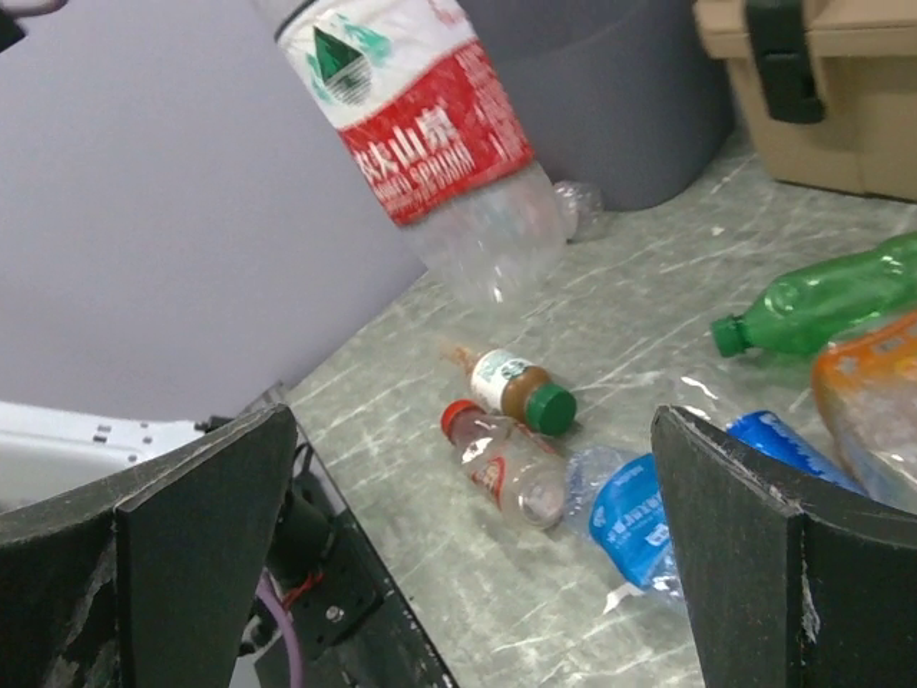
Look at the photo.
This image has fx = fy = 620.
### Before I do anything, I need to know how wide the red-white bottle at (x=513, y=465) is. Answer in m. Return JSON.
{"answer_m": 0.053}

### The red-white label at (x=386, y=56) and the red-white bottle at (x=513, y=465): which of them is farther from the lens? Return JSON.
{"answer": "red-white bottle"}

